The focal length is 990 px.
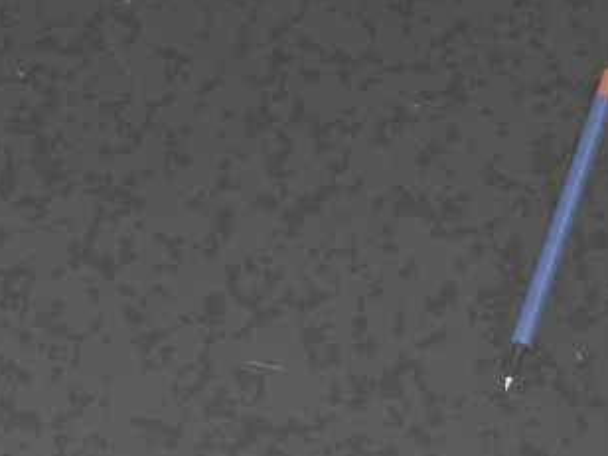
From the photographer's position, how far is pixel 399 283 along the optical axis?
0.355m

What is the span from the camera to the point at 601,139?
1.194 feet

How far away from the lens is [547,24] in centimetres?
38.8

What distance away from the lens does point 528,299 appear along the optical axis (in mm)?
338

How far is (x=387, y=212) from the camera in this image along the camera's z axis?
367 mm

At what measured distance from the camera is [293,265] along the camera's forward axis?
1.199 feet

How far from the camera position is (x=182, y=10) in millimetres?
419
